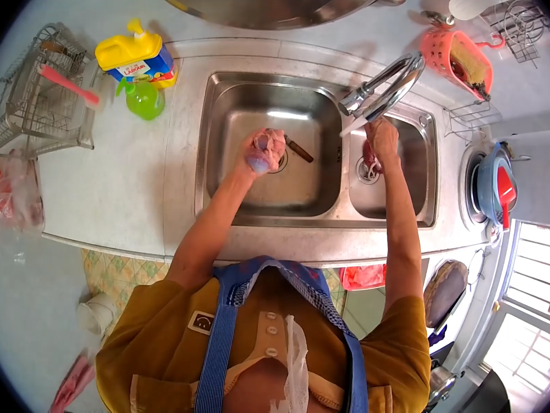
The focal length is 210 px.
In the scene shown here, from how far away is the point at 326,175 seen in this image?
68.5 centimetres

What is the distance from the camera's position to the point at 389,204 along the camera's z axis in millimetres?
357

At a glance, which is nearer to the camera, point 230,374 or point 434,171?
point 230,374

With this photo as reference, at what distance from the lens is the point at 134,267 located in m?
1.26

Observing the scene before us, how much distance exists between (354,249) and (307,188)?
0.27 m

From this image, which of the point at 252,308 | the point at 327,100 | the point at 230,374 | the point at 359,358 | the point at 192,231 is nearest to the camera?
the point at 230,374

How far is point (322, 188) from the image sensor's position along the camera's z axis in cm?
69.7

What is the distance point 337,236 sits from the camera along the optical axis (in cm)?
52.9

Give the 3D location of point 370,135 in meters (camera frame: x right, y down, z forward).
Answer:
(0.205, -0.154, 0.406)

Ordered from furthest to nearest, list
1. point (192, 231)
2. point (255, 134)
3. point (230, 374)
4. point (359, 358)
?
point (255, 134)
point (192, 231)
point (359, 358)
point (230, 374)

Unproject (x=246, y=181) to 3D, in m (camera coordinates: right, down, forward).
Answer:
(-0.055, -0.048, 0.406)

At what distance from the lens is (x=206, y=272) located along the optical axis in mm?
331

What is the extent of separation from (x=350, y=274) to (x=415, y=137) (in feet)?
2.06

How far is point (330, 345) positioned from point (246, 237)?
1.130ft

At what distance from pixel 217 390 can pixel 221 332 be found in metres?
0.07

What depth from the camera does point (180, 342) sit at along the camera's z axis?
0.547 ft

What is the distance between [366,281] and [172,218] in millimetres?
676

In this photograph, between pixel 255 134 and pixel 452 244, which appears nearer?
pixel 255 134

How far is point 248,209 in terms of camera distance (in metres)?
0.75

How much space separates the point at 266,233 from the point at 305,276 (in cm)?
18.8

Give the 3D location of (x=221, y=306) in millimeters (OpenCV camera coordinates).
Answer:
(-62, 116, 221)

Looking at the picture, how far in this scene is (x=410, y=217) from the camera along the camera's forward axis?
0.33 m

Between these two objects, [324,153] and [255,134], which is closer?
[255,134]
